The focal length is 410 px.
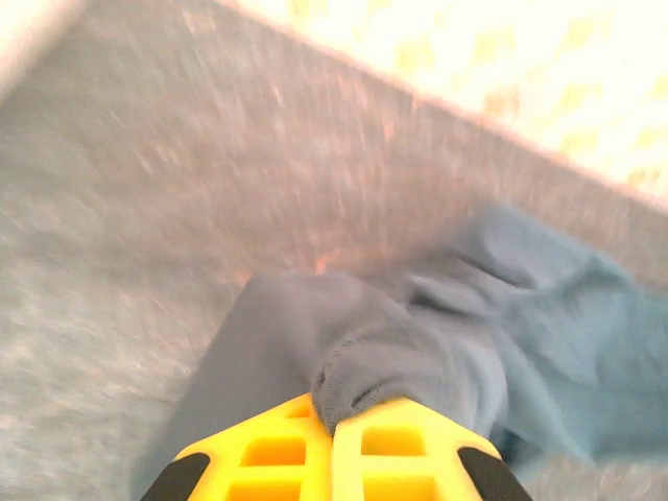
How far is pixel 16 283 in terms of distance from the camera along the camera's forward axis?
0.955 feet

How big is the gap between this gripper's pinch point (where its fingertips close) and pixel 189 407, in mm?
251

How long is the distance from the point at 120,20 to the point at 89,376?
0.333 meters

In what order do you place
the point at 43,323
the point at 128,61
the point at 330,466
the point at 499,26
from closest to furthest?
1. the point at 330,466
2. the point at 43,323
3. the point at 128,61
4. the point at 499,26

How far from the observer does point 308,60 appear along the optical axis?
479mm

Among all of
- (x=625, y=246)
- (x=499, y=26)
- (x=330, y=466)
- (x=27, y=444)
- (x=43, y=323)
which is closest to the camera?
(x=330, y=466)

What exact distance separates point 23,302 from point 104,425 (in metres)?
0.105

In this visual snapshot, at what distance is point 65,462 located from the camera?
269 millimetres

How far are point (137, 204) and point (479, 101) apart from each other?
44.6 centimetres

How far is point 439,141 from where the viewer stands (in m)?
0.524

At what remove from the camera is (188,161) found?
1.233 feet

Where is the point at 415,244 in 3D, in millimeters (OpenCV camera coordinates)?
(96, -7, 451)

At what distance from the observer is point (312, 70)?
0.476m

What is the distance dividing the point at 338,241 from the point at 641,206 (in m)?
0.573

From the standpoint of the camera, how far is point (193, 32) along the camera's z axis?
42.6 centimetres

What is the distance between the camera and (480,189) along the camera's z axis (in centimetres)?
52.4

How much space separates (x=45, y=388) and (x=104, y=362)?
3.8cm

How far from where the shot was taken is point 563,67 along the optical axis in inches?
19.05

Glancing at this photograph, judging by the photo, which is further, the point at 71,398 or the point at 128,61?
the point at 128,61

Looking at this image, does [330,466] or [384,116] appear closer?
[330,466]

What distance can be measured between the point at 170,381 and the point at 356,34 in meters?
0.424

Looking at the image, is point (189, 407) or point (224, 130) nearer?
point (189, 407)

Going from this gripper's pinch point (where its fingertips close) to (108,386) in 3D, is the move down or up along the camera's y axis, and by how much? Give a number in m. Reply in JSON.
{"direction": "down", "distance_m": 0.063}

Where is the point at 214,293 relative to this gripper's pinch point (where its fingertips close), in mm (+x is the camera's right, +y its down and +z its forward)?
(-98, 1, 252)

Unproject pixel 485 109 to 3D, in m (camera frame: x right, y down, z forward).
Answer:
(0.214, -0.194, 0.556)

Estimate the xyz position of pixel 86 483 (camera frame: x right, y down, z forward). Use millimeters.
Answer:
(-161, 154, 270)

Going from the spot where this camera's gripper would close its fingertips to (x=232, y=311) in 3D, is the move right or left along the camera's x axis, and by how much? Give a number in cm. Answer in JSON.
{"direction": "left", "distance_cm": 8.2}
